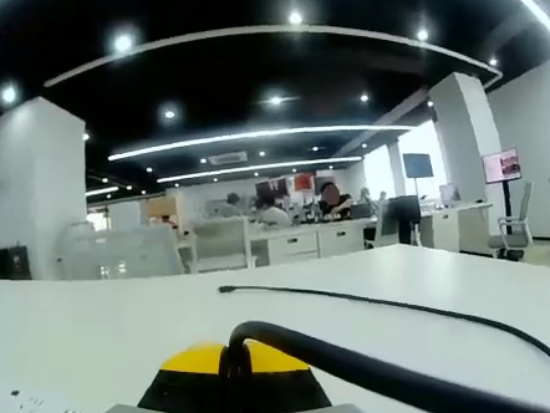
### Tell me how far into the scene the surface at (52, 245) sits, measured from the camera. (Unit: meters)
I'd say 1.944 m.

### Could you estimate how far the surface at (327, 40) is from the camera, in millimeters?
The camera is 2659 mm from the surface at (327, 40).

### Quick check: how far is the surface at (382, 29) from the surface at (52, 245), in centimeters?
Close to 435.4 cm.

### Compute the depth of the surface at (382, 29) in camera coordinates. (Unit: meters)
That's 2.415 m.

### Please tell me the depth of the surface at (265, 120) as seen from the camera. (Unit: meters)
The depth is 4.860 m.

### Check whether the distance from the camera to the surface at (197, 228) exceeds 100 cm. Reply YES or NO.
YES

